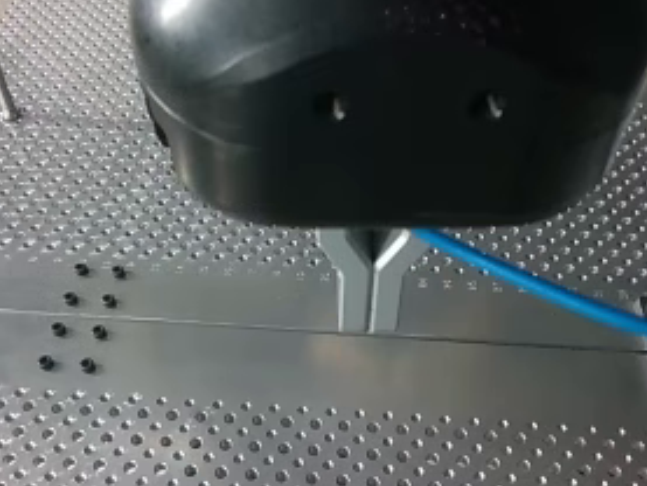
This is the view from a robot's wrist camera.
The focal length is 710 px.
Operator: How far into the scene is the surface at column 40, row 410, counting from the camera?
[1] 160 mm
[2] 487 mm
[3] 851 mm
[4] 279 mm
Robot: [2] 487 mm
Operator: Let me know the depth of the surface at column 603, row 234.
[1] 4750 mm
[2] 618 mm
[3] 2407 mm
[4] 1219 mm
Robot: [2] 618 mm
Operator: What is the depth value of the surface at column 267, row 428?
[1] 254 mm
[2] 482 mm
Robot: [2] 482 mm
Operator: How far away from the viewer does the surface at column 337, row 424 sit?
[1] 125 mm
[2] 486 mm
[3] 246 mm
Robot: [2] 486 mm
